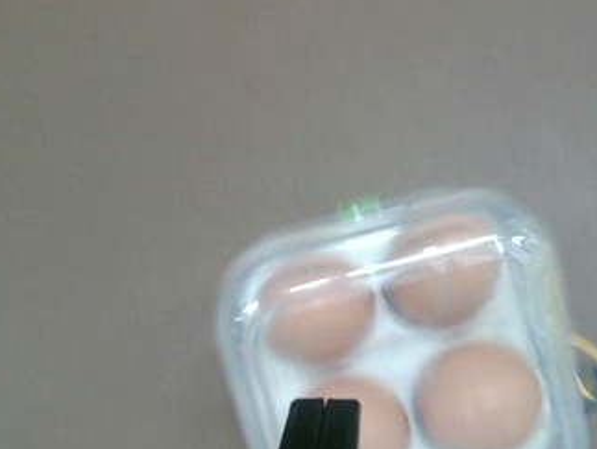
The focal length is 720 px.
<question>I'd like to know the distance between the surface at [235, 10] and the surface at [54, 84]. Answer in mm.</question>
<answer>86</answer>
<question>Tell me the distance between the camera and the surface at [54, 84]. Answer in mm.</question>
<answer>322</answer>
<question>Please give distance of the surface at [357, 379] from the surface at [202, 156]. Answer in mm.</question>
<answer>122</answer>
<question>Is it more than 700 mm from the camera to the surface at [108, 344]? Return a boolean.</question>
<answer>False</answer>
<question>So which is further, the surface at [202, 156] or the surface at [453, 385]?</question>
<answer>surface at [202, 156]</answer>
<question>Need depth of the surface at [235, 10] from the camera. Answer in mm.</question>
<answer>323</answer>
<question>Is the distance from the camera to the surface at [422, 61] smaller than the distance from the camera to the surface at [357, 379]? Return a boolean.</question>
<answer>False</answer>
